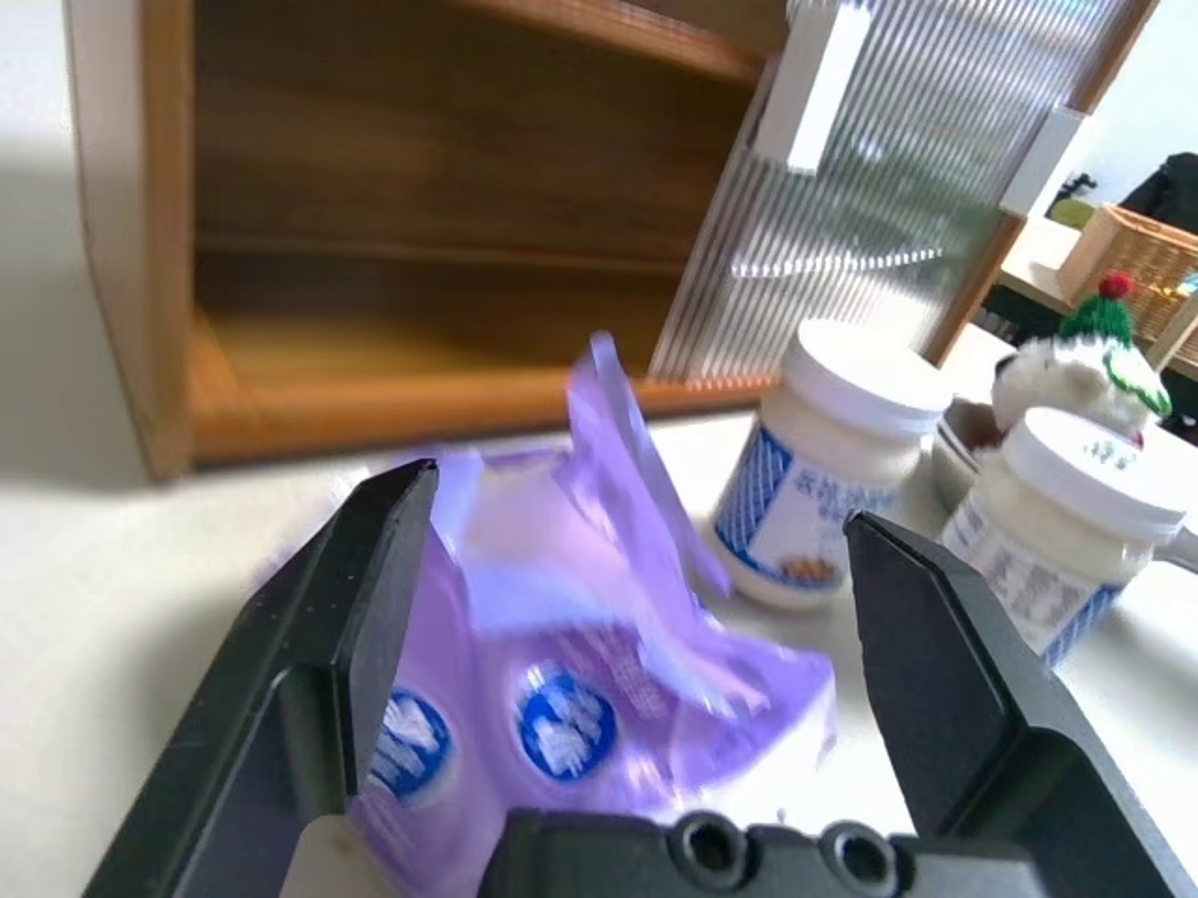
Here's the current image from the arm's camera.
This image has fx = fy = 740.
Prompt: gripper aperture needed for the blue label seen at column 568, row 721?
Response: About 2.0 cm across.

Prompt: what is distance of the blue label seen at column 568, row 721 to the camera
Response: Around 15.2 cm.

